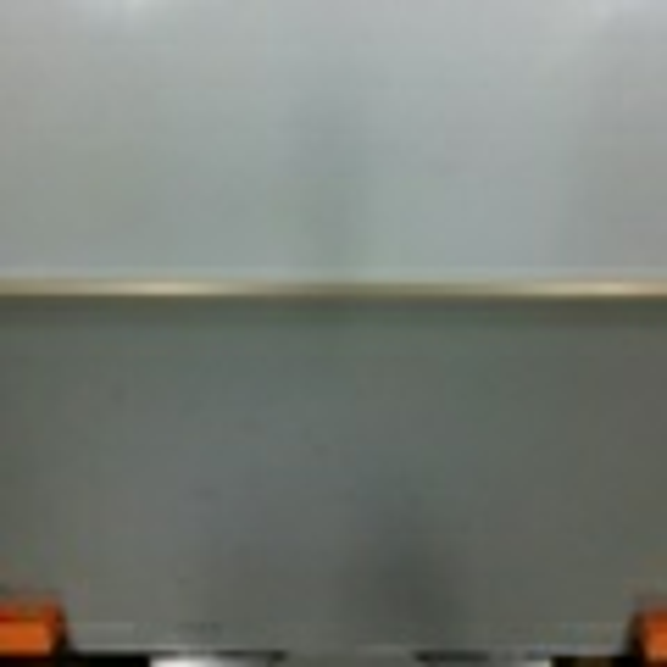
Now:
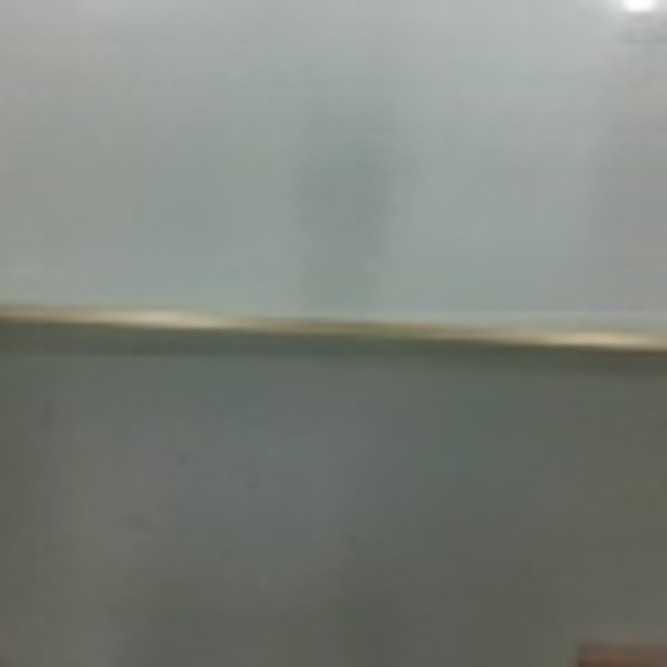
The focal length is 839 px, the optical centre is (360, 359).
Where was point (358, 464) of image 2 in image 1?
[417, 425]
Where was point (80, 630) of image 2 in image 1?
[153, 601]
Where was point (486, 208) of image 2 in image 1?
[539, 167]
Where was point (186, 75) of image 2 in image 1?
[250, 52]
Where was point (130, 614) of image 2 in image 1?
[201, 582]
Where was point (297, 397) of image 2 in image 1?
[357, 362]
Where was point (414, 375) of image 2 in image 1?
[469, 335]
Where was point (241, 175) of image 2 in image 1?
[304, 146]
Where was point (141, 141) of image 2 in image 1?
[208, 118]
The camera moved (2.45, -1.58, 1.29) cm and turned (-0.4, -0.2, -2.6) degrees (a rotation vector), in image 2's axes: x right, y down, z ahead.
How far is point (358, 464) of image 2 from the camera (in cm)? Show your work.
In image 1: (417, 425)
Lens distortion: small
Without the rotation = (417, 425) rotated by (0.4, 0.2, 2.6) degrees = (417, 422)
Shift in x = 417 − 358 = 59 px
Pixels from centre = 417 − 360 = 57 px
Depth = (focal length × move right − pixels from centre × move ahead) ÷ shift = (839 × 2.45 − 57 × 1.29) ÷ 59 = (2055.55 − 73.53) ÷ 59 = 1982.02 ÷ 59 = 33.6 cm
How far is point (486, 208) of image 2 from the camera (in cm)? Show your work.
In image 1: (539, 167)
Lens distortion: small
Without the rotation = (539, 167) rotated by (0.4, 0.2, 2.6) degrees = (551, 169)
Shift in x = 551 − 486 = 65 px
Pixels from centre = 551 − 360 = 191 px
Depth = (focal length × move right − pixels from centre × move ahead) ÷ shift = (839 × 2.45 − 191 × 1.29) ÷ 65 = (2055.55 − 246.39) ÷ 65 = 1809.16 ÷ 65 = 27.8 cm
